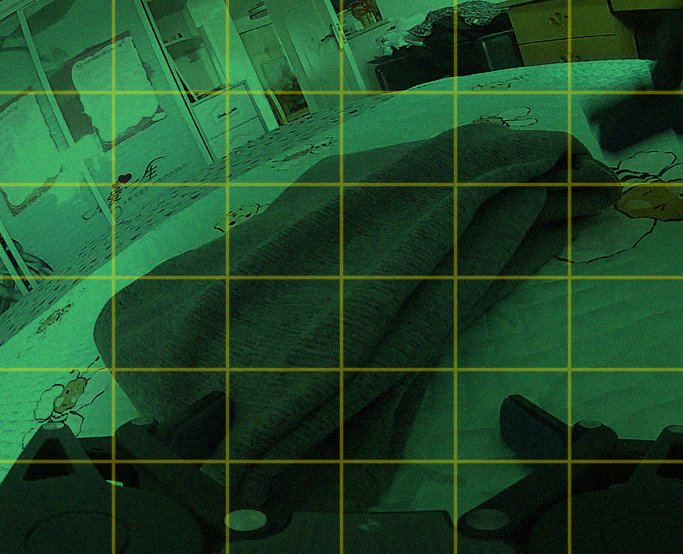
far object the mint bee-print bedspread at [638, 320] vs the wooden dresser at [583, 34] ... the wooden dresser
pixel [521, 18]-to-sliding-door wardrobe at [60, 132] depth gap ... 58.8 cm
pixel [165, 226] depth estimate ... 76.4 cm
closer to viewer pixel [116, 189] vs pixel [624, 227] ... pixel [624, 227]
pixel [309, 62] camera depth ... 298.4 cm
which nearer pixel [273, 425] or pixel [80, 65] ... pixel [273, 425]
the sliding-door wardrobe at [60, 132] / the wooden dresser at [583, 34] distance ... 252.5 cm
